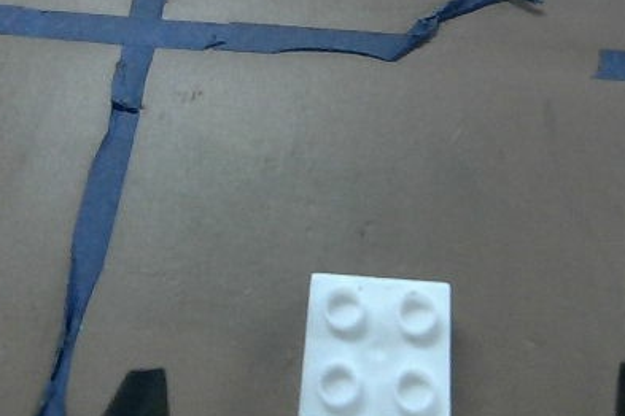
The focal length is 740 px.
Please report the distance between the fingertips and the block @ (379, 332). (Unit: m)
I'd put it at 0.012 meters.

